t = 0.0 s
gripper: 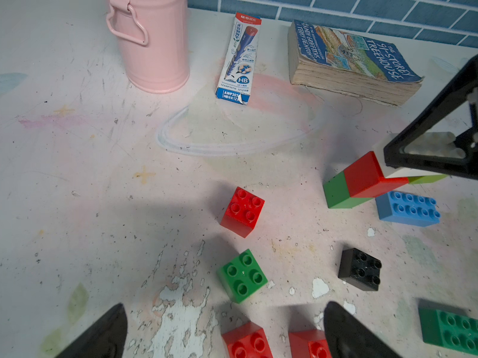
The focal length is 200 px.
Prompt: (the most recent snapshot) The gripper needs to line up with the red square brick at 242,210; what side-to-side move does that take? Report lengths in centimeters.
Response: Measured left/right from the fingertips, the red square brick at 242,210 sits 1.7cm to the right.

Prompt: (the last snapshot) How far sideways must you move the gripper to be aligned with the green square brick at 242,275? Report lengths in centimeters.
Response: The side-to-side move that centers the gripper on the green square brick at 242,275 is 1.5cm to the right.

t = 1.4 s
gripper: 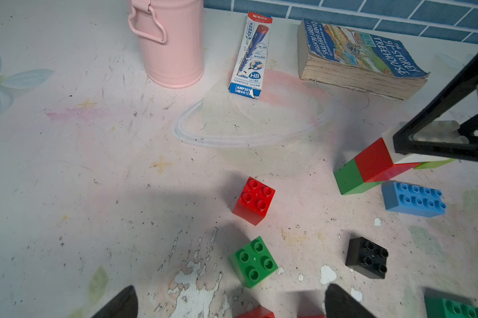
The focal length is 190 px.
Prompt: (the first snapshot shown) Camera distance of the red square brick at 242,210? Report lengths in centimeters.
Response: The camera sees the red square brick at 242,210 at a depth of 20.0cm.

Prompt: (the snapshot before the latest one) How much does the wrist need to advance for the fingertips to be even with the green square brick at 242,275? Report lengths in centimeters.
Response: The along-axis distance from the fingertips to the green square brick at 242,275 works out to 6.4cm.

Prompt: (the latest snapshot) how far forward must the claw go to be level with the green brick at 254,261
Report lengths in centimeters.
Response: The gripper's remaining advance to be level with the green brick at 254,261 is 6.3cm.

